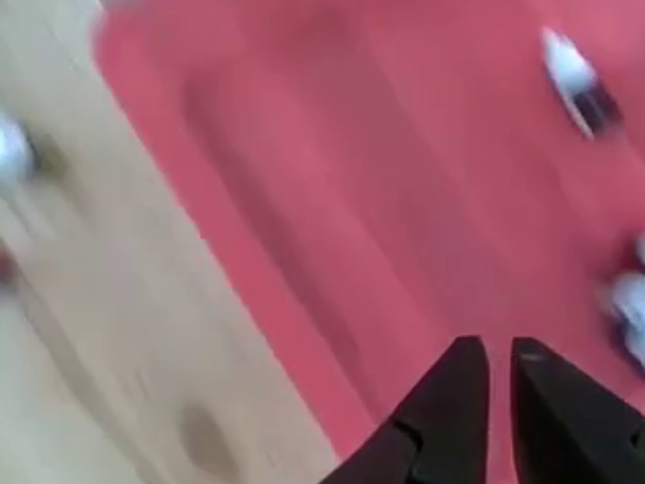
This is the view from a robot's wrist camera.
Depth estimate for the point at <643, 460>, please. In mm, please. 60 millimeters.
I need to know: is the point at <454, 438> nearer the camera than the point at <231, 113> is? Yes.
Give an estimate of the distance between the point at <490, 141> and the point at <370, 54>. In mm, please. 67 millimeters.
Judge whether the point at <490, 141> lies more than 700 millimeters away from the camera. No.
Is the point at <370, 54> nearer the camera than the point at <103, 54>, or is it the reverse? The point at <103, 54>.
